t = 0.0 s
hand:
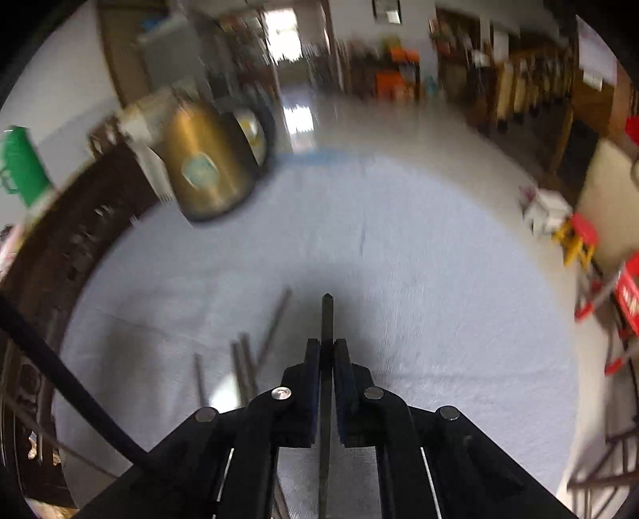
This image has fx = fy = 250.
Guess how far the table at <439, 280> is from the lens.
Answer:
It's about 26.6 cm away.
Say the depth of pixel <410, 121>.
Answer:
Estimated at 219.1 cm.
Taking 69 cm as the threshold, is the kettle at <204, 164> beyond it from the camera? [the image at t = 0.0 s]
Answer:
Nope
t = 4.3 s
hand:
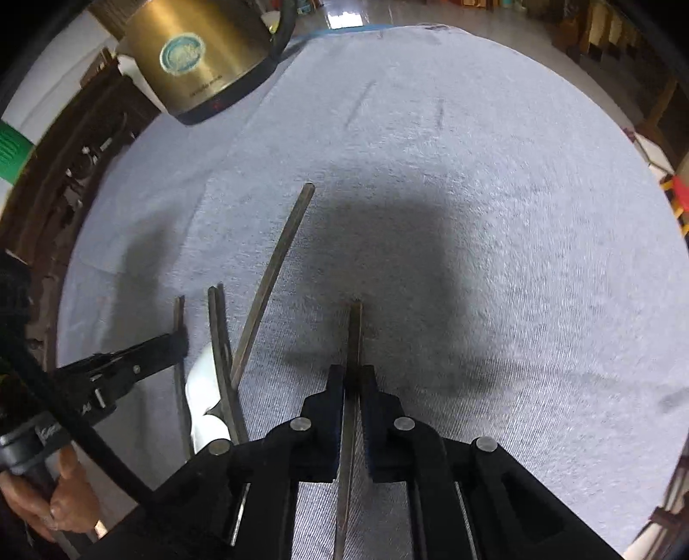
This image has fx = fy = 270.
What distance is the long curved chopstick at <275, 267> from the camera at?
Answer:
Roughly 14.8 cm.
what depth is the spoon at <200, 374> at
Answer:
Somewhere near 14.2 cm.
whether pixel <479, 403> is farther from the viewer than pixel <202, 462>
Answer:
Yep
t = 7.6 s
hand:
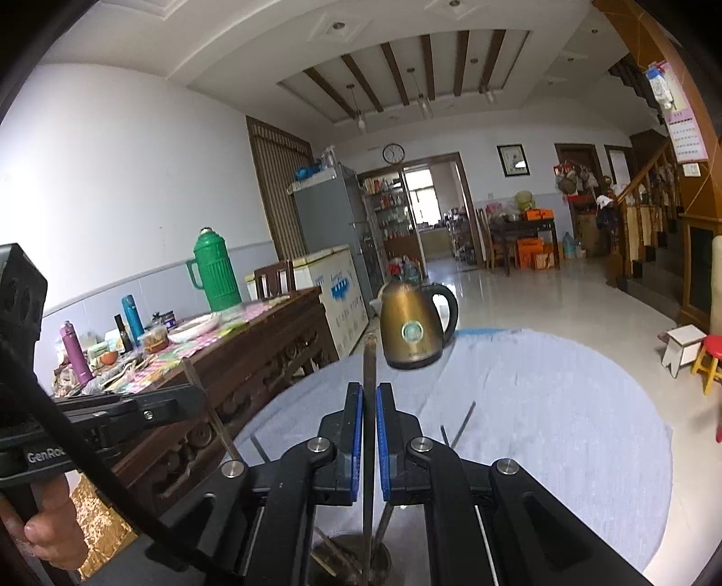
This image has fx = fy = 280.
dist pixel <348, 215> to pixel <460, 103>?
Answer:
That's roughly 267.1 cm.
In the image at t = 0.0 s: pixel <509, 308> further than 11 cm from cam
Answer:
Yep
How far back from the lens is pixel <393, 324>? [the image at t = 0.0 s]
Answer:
It's about 24.1 cm away.
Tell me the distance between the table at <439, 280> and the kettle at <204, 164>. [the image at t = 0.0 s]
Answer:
Close to 36.9 cm.
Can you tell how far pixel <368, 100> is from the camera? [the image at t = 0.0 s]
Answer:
286.7 cm or so.
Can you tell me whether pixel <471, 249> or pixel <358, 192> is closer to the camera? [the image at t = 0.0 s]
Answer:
Closer: pixel <471, 249>
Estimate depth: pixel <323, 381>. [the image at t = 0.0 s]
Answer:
It's 12.5 cm away.
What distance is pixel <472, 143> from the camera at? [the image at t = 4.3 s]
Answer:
Close to 13.8 cm.
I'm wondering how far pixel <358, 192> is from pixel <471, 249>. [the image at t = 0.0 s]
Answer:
19.8 cm
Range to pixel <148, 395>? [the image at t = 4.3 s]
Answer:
15.3 cm.
